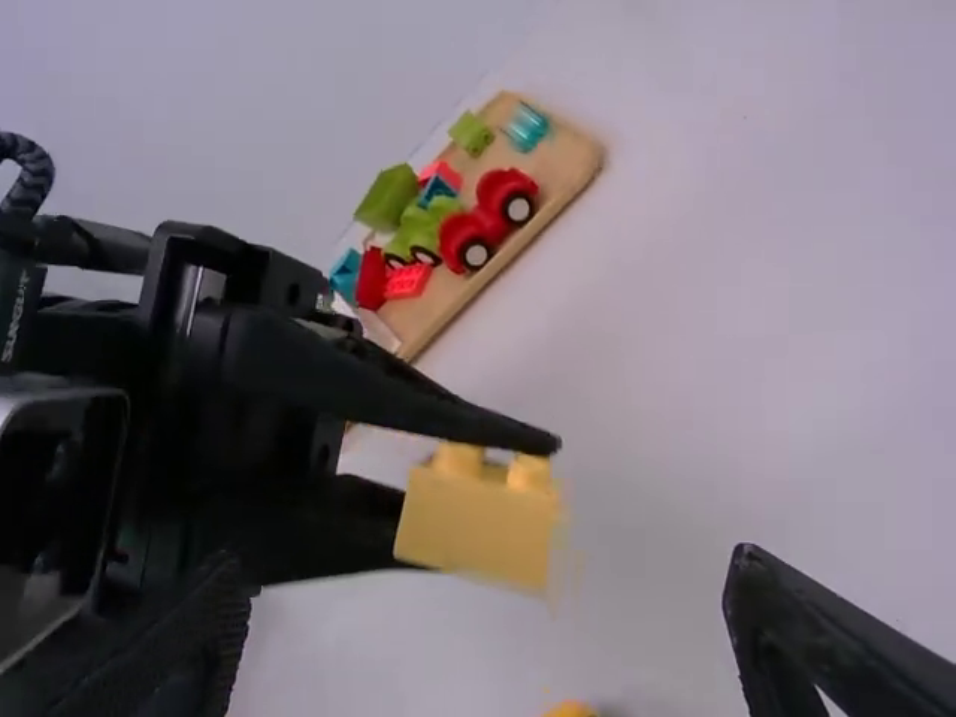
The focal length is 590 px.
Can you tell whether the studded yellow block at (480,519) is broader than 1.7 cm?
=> Yep
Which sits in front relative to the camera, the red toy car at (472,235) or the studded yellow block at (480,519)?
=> The studded yellow block
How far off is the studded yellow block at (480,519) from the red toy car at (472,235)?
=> 36.1 cm
